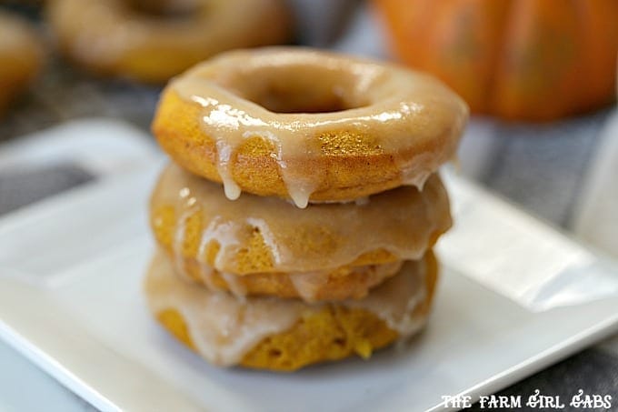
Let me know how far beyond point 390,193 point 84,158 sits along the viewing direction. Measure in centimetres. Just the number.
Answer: 13.2
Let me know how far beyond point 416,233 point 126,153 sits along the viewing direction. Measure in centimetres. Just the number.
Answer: 13.4
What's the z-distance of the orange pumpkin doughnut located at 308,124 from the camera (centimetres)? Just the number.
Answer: 34.6
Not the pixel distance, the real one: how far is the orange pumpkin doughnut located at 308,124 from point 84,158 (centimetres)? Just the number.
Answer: 17.2
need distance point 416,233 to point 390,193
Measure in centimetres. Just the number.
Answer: 1.3
